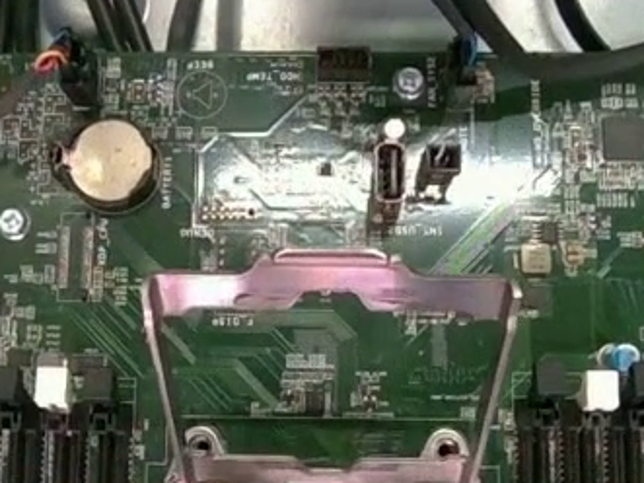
| depth difference (the spot at pixel x=456, y=172 farther than the cover at x=304, y=271) (cm) | 5.7 |
| depth difference (the spot at pixel x=574, y=398 farther than the spot at pixel x=460, y=291) (cm) | 4.3 |
| viewer distance to the spot at pixel x=467, y=254 (cm) | 18.4 |
